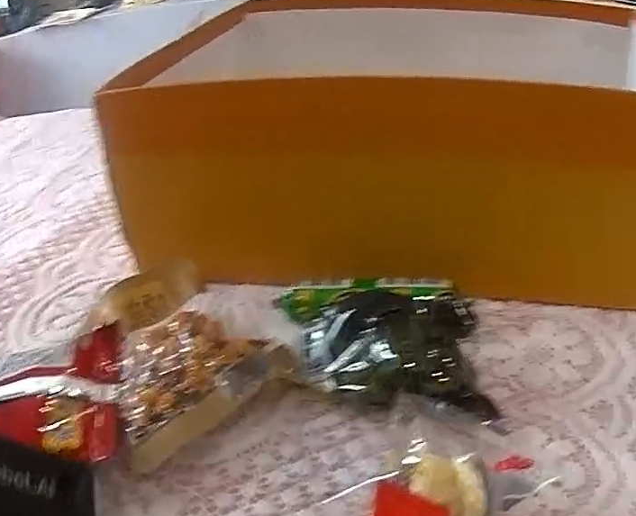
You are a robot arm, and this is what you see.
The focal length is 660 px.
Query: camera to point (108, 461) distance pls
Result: 268 mm.
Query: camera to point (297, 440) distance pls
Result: 267 mm.
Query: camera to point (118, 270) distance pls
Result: 397 mm.
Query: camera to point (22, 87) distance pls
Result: 2064 mm.
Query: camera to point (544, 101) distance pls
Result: 268 mm.
